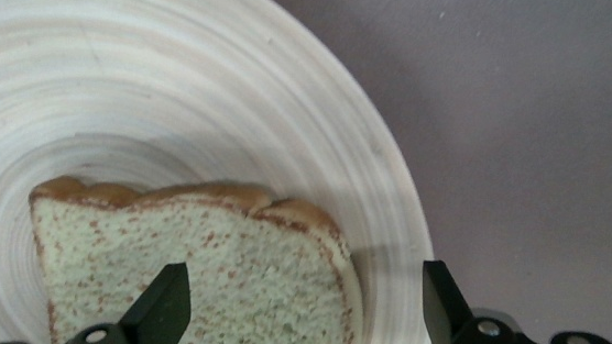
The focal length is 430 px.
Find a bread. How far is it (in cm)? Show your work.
Location: (273, 283)
Edge pixels: (43, 274), (359, 289)
Apparent span = √((359 − 43)² + (289 − 274)²) = 316 px
Physical span ≈ 13.9 cm
Distance = focal length × physical span ÷ apparent span = 430 × 13.9 ÷ 316 = 18.9 cm
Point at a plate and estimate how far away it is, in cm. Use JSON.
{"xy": [139, 68], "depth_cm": 17.8}
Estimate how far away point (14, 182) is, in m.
0.198
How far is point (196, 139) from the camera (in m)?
0.189
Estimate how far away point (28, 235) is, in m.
0.204
